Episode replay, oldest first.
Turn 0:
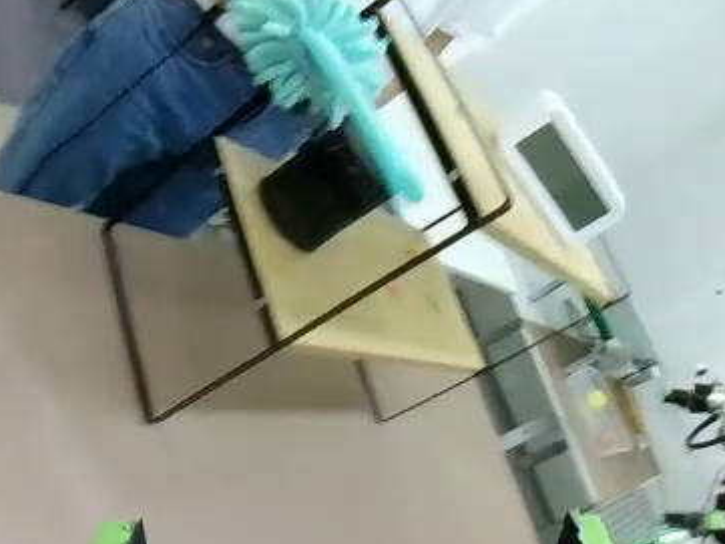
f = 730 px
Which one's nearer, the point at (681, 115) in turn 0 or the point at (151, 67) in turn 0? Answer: the point at (151, 67) in turn 0
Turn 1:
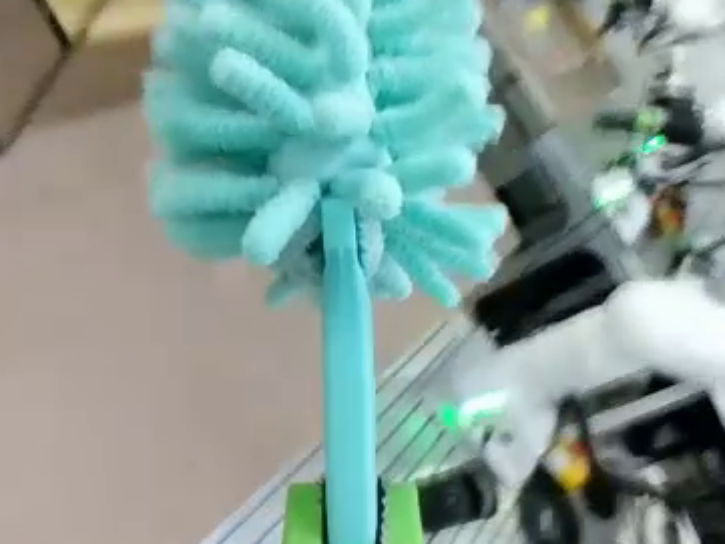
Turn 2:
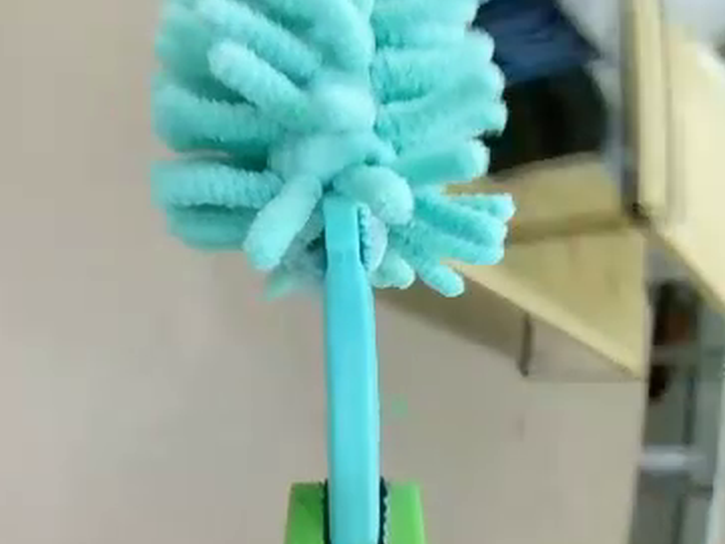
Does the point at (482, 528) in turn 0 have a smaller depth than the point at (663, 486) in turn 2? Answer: yes
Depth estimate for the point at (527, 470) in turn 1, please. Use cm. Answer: 113.9 centimeters
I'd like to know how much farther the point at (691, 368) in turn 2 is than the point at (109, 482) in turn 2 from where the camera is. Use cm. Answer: 298.8 centimeters
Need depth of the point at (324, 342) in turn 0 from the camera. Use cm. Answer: 59.0 centimeters
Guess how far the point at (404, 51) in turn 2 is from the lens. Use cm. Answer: 15.8 centimeters
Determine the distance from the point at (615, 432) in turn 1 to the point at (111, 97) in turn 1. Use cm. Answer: 217.0 centimeters
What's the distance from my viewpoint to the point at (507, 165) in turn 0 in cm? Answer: 62.8 centimeters
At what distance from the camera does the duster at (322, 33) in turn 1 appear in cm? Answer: 13.4 centimeters
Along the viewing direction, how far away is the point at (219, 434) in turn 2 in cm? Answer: 59.1 centimeters
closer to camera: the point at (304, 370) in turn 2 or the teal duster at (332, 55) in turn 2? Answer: the teal duster at (332, 55) in turn 2
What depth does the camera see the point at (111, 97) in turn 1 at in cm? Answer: 71.8 centimeters
